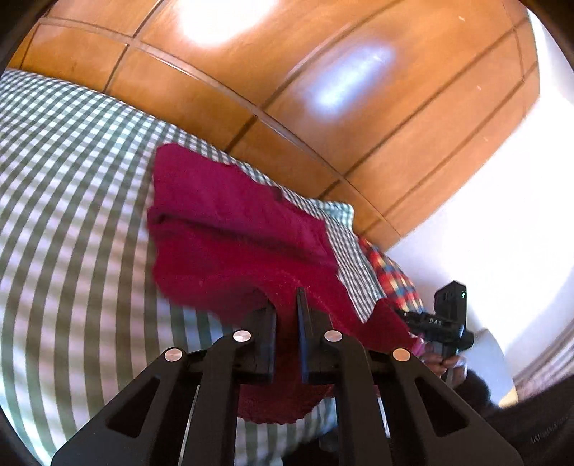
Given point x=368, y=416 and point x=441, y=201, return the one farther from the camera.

point x=441, y=201

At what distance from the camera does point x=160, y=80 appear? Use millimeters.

351

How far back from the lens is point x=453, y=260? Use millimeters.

1054

